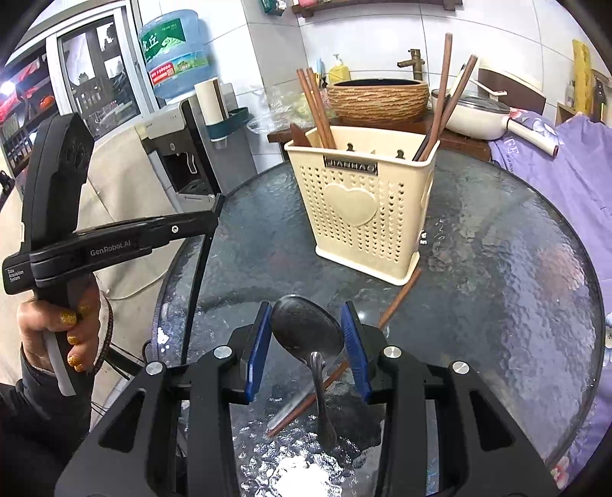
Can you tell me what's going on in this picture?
A hand-held gripper holds a spoon over a round glass table where a cream basket of utensils stands, with a water dispenser and kitchen items behind.
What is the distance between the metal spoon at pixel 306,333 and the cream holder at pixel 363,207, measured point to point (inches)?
roughly 5.4 inches
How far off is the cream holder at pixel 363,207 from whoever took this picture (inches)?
roughly 8.5 inches
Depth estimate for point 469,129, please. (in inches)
roughly 19.9 inches
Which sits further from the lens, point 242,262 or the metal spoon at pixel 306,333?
point 242,262
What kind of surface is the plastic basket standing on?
A round, textured glass tabletop
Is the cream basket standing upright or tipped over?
The cream basket is standing upright.
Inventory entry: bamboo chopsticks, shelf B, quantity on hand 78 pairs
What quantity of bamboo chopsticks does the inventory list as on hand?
78 pairs
